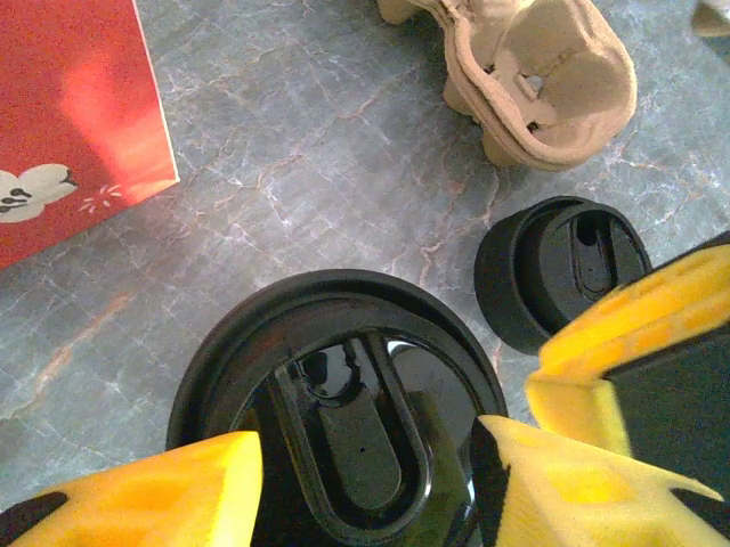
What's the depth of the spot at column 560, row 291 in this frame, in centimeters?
Around 22.4 centimetres.
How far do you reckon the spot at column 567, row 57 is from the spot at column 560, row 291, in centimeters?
Roughly 14.7 centimetres in a straight line.
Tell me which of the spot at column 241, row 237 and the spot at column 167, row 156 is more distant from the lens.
The more distant is the spot at column 241, row 237.
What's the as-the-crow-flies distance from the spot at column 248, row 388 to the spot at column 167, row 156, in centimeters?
roughly 12.9 centimetres
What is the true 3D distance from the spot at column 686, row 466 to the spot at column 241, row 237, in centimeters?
I'd say 19.4 centimetres.
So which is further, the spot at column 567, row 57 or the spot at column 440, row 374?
Probably the spot at column 567, row 57.
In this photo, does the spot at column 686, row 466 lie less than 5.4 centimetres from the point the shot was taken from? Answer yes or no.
No.
